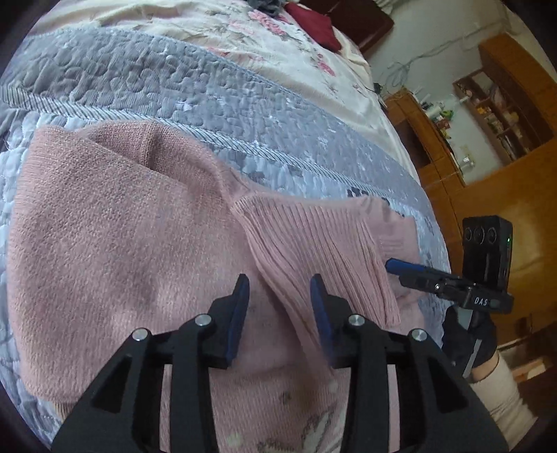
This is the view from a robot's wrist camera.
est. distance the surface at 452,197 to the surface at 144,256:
74.8 inches
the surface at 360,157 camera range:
14.7 inches
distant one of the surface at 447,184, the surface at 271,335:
The surface at 447,184
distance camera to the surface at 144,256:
4.0 inches
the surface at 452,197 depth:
50.8 inches
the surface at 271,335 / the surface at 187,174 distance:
5.2 inches
